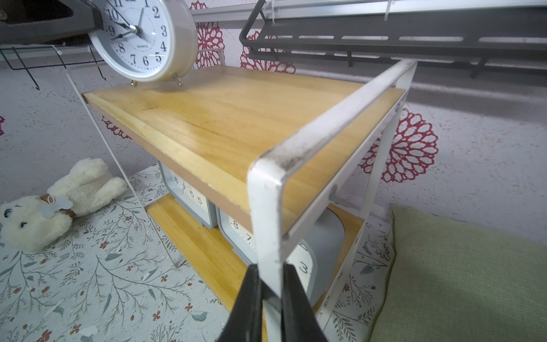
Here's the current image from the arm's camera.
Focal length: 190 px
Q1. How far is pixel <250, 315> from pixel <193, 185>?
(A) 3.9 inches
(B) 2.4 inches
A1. (B) 2.4 inches

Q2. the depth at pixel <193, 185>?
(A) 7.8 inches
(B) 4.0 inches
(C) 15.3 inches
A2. (B) 4.0 inches

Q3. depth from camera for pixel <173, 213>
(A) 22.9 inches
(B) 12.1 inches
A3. (B) 12.1 inches

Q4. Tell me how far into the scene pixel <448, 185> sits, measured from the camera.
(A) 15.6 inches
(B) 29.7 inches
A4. (A) 15.6 inches

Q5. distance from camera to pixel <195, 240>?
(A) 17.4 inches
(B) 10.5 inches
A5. (B) 10.5 inches

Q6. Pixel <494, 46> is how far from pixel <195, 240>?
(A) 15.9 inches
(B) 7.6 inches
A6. (A) 15.9 inches

